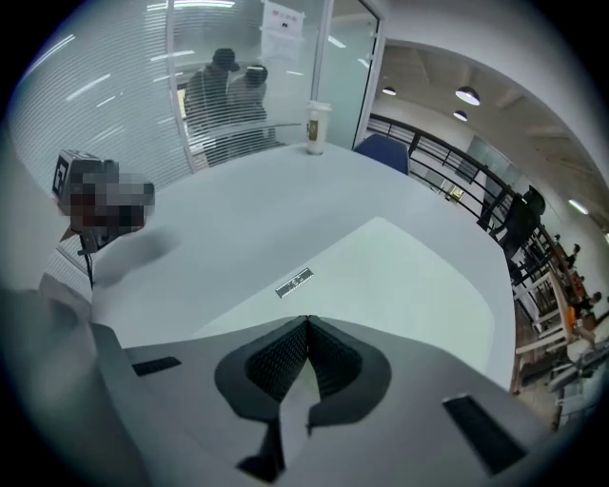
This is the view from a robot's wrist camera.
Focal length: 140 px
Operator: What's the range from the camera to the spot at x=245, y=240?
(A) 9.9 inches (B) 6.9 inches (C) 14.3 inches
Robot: (A)
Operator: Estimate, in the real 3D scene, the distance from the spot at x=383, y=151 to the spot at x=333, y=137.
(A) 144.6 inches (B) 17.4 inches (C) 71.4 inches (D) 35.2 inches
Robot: (D)
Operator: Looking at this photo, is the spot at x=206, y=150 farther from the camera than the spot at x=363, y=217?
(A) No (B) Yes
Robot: (B)
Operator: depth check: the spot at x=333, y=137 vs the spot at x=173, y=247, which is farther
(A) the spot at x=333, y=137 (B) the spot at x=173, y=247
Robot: (A)
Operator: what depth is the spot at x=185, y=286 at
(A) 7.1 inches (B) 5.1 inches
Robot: (A)
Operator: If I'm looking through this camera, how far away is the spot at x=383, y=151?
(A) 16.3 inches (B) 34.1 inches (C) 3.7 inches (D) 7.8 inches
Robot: (B)
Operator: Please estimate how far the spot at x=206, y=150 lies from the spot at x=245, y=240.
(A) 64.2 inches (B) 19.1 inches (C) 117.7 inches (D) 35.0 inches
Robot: (D)
